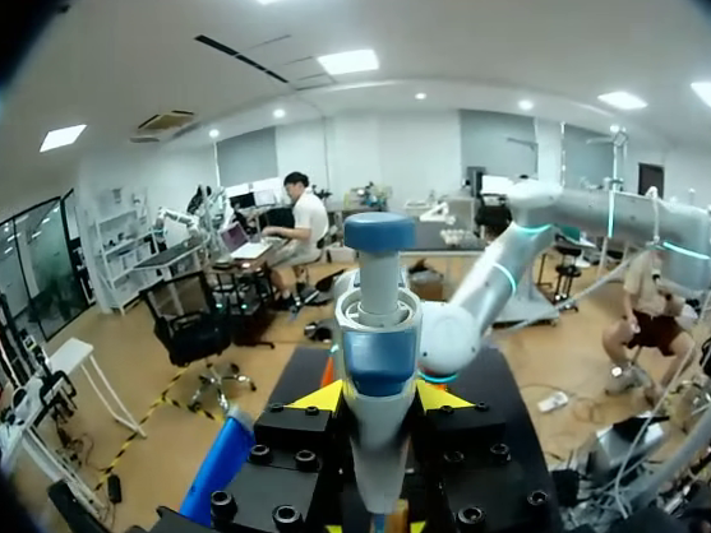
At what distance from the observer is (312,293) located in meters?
2.15

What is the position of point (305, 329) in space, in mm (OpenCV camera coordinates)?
(-450, 561, 2355)

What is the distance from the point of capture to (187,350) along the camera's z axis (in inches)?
52.65

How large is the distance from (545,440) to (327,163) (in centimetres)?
542.2

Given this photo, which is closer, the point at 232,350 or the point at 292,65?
the point at 232,350

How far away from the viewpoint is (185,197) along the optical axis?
473.6 cm

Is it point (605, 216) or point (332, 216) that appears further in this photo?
point (332, 216)

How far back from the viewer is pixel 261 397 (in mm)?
1602

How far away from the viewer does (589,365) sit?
1.38 meters

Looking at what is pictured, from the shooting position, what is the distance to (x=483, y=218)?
161.11 inches

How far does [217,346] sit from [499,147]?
18.424 ft

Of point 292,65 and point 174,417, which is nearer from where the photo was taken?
point 174,417

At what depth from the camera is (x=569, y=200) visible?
1.366 feet

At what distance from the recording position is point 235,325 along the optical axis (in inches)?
92.02

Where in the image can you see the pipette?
(379,344)

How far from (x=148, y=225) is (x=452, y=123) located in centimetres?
595.2

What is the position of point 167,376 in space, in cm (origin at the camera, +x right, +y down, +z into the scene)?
(-165.3, 91.7, 179.3)

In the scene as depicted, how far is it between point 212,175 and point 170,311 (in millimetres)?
5446
